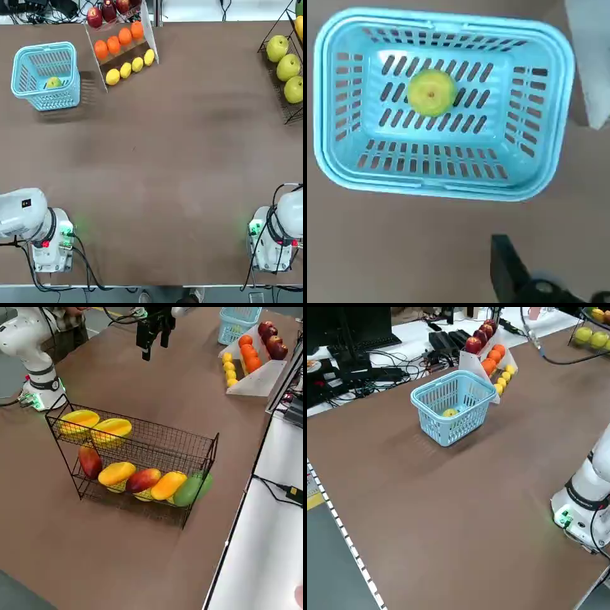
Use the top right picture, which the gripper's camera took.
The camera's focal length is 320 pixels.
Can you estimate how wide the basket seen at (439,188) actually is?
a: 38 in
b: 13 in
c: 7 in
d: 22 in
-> b
